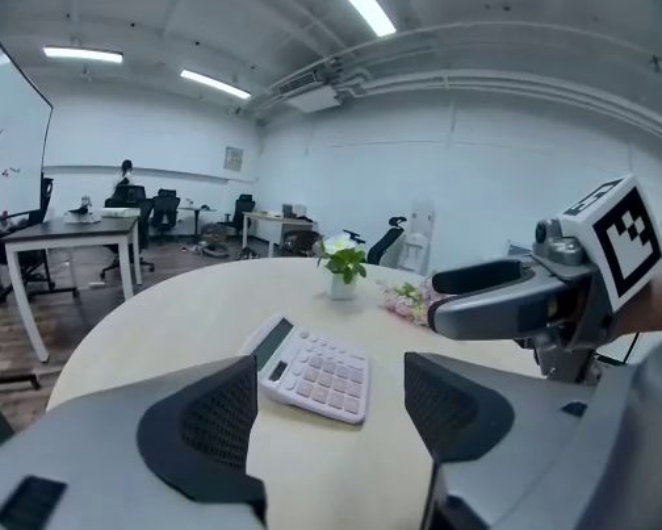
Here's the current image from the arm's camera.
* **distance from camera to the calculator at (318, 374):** 221 mm
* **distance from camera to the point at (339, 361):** 252 mm
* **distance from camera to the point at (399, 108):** 2615 mm
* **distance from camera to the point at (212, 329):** 300 mm
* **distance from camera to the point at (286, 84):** 2735 mm
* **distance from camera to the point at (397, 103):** 2624 mm
